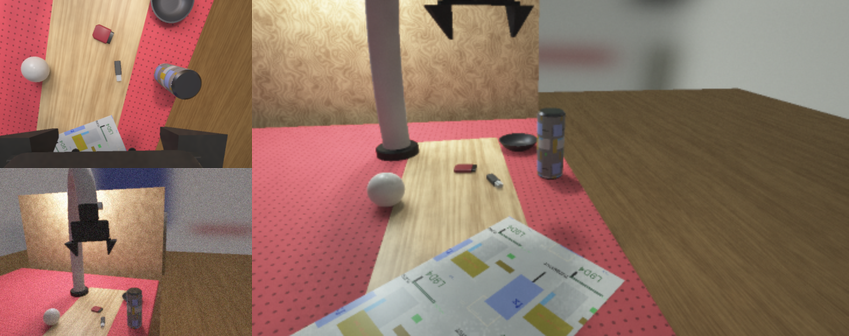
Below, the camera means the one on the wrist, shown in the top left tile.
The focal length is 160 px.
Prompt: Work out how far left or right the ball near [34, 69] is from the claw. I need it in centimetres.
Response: Left by 16.5 cm

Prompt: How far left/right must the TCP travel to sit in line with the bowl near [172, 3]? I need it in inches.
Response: Right by 5.0 in

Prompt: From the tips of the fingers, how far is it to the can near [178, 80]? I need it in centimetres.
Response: Approximately 17.3 cm

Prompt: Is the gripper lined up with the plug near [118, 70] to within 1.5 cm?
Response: No

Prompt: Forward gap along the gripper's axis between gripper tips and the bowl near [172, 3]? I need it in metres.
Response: Approximately 0.261 m

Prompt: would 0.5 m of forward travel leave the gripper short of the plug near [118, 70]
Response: No

